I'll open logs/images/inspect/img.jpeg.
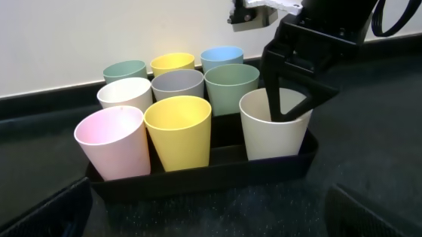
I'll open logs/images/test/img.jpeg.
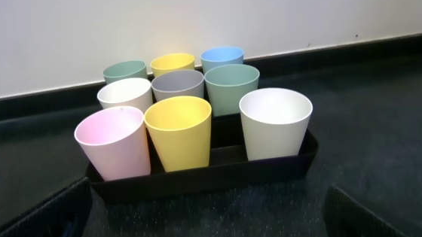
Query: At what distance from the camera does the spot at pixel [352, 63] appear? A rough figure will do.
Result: 0.59 m
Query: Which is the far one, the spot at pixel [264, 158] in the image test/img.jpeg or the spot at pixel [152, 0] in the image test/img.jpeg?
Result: the spot at pixel [152, 0] in the image test/img.jpeg
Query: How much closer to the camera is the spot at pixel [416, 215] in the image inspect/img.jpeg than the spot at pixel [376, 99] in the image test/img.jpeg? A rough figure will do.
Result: 0.19 m
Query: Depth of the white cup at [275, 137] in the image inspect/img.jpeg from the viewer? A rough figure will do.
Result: 0.26 m
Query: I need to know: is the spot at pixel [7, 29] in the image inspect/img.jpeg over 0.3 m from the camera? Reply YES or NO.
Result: YES
